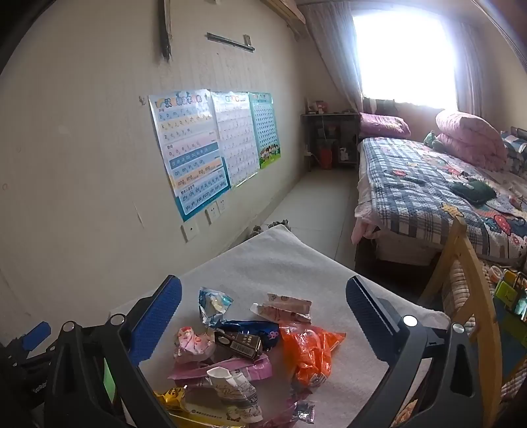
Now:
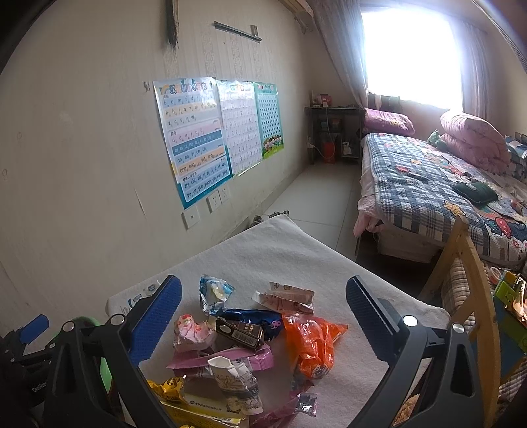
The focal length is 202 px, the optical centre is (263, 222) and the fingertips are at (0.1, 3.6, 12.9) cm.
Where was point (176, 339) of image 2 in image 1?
[177, 350]
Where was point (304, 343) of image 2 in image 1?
[301, 353]
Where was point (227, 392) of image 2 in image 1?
[226, 401]
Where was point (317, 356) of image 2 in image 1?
[314, 365]
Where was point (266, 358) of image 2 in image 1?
[264, 367]
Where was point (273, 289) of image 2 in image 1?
[271, 300]
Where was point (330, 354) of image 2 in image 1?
[327, 363]
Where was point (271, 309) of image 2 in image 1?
[269, 320]
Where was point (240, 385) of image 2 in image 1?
[239, 394]
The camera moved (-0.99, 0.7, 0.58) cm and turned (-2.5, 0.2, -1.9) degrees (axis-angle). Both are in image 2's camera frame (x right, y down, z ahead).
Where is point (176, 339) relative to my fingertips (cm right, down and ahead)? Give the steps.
Same point in image 1: (177, 350)
Lens distortion: too large to triangulate
Depth ≈ 24.8 cm
Right of the camera ≈ -13.2 cm
Down from the camera ≈ 17.8 cm
Offset = (right, down, depth) − fingertips = (-13.2, 17.8, 24.8) − (0.1, 3.6, 12.9) = (-13.3, 14.2, 11.9) cm
Would closing now pinch that exact spot? no
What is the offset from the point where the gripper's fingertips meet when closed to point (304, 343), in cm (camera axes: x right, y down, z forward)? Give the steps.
Same point in image 1: (301, 353)
Lens distortion: too large to triangulate
Depth ≈ 24.0 cm
Right of the camera ≈ 5.6 cm
Down from the camera ≈ 16.9 cm
Offset = (right, down, depth) − fingertips = (5.6, 16.9, 24.0) − (0.1, 3.6, 12.9) = (5.5, 13.3, 11.1) cm
Would closing now pinch that exact spot? no
